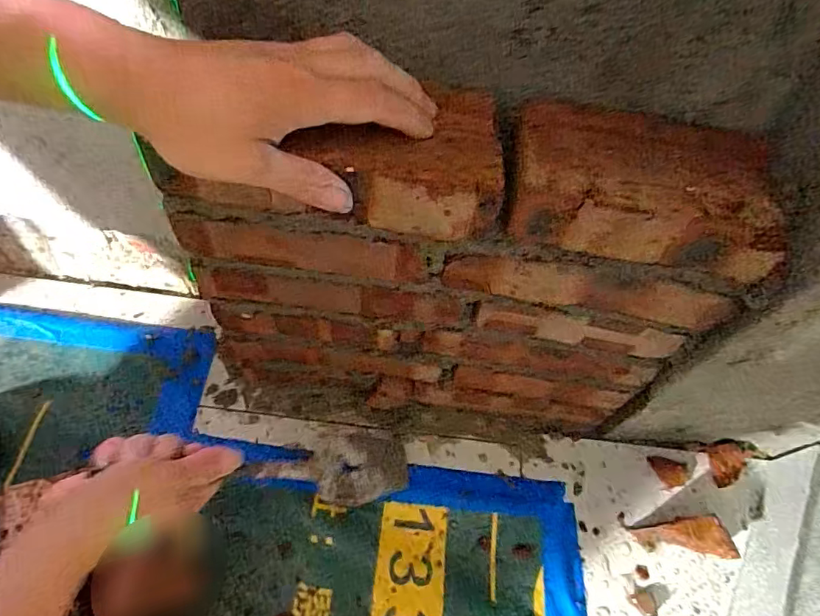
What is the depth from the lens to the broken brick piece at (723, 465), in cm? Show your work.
Edges: (725, 442), (725, 487)
Actual size across the line of sight: about 5.1 cm
Apparent size = 487 - 442 = 45 px
Focal length: about 490 px
Depth = focal length * actual size / apparent size = 490 * 5.1 / 45 = 55.5 cm
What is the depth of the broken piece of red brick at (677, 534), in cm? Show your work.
Edges: (628, 530), (736, 546)
Actual size across the line of sight: about 10.9 cm
Apparent size = sqrt((736 - 628)^2 + (546 - 530)^2) = 109 px
Depth = focal length * actual size / apparent size = 490 * 10.9 / 109 = 49.0 cm
